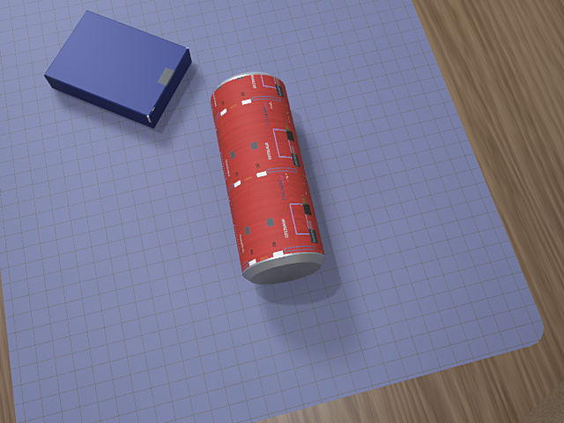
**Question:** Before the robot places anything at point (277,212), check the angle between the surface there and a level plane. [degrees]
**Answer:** 2 deg

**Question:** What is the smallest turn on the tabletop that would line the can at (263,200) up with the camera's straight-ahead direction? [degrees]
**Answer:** 12 deg

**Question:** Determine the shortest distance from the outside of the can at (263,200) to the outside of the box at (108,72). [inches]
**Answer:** 1.5 in

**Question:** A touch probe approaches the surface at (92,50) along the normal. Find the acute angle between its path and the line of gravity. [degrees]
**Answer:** 0 deg

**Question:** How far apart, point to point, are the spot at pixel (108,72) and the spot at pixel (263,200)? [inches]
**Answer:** 6.4 in

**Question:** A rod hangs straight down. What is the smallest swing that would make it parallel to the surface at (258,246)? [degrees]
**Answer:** 59 deg

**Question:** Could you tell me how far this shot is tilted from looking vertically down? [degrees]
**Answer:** 20 deg

